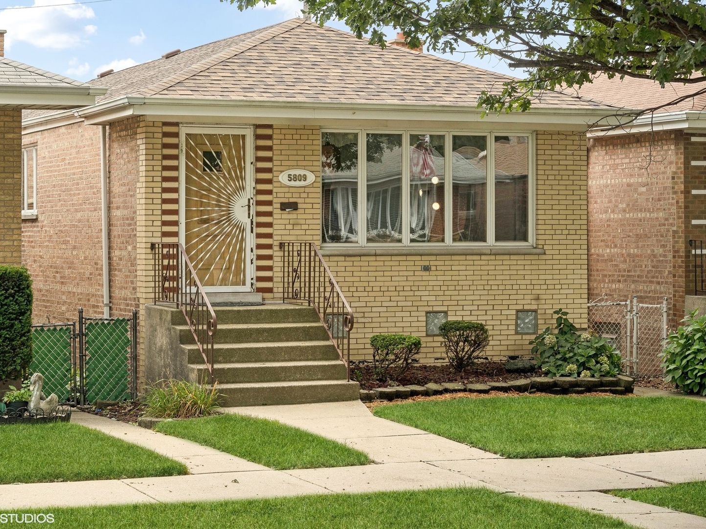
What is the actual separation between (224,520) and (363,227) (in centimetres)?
811

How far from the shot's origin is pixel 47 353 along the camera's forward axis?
12588 mm

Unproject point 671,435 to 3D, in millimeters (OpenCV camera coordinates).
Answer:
(3131, 1682, 9831)

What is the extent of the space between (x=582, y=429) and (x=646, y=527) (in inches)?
137

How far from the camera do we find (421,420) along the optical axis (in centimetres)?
1040

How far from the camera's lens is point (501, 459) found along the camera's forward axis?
8801mm

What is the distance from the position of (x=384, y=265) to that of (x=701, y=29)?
765cm

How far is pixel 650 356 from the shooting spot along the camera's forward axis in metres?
16.5

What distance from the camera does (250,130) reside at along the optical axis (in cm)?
1384

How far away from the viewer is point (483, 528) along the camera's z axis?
644 cm

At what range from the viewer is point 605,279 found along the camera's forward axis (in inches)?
691

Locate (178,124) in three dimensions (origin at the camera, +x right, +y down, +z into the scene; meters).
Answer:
(-2.37, -1.91, 13.56)

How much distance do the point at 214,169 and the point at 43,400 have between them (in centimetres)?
442

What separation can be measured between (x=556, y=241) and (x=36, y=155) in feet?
30.7

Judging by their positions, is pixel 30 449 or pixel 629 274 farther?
pixel 629 274

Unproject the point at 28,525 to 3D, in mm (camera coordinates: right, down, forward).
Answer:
(-2037, 1642, 6274)

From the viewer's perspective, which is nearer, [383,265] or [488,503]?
[488,503]

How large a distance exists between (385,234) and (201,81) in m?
3.39

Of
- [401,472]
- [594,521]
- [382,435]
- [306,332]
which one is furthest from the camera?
[306,332]

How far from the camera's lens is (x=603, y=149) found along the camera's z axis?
17546mm

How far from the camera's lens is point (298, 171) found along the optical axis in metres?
13.9

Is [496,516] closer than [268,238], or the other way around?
[496,516]

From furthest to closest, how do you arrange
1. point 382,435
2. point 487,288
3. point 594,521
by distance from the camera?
1. point 487,288
2. point 382,435
3. point 594,521
